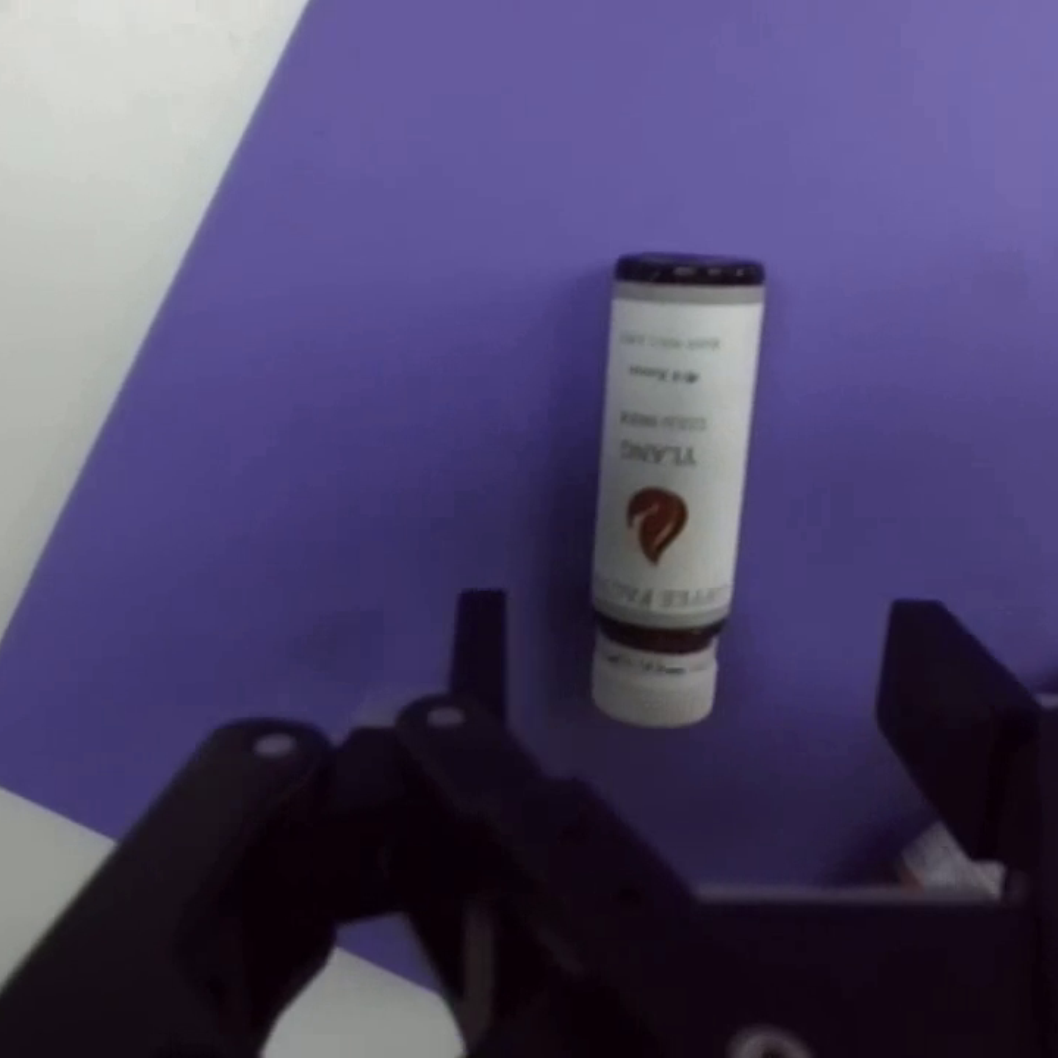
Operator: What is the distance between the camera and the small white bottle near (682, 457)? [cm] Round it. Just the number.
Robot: 17
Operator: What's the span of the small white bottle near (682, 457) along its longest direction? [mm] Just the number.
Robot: 82
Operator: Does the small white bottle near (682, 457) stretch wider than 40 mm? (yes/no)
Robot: No
